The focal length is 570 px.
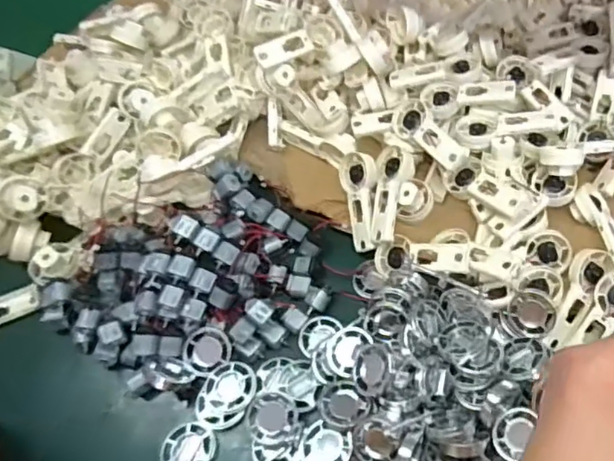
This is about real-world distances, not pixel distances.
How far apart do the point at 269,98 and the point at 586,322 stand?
37.9cm

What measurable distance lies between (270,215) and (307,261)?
0.058 metres

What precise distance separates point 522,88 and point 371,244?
217 millimetres

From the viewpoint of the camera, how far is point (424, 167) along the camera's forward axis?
56.4cm

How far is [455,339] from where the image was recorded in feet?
1.471

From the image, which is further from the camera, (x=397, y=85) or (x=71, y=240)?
(x=71, y=240)

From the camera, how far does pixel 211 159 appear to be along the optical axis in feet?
1.954

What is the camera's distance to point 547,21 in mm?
572

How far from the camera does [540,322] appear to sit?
44.5 centimetres

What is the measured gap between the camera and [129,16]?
745 millimetres

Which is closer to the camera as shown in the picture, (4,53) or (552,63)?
(552,63)

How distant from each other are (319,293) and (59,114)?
32.5cm

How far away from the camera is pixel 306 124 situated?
624 millimetres

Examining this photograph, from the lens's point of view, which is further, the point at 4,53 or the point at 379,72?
the point at 4,53

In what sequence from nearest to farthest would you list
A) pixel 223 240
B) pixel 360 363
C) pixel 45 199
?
pixel 360 363 → pixel 223 240 → pixel 45 199

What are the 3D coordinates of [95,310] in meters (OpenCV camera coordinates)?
(-0.170, 0.066, 0.550)

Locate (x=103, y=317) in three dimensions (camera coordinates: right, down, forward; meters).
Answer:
(-0.167, 0.073, 0.559)

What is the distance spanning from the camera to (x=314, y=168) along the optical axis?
60.0 centimetres

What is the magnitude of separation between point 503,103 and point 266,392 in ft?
1.117

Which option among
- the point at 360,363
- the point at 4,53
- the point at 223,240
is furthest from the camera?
the point at 4,53

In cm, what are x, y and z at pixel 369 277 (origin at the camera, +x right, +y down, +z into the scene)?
(6.1, 4.3, 53.3)

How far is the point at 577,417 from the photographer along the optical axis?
302mm

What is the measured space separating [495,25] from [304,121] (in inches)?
9.00
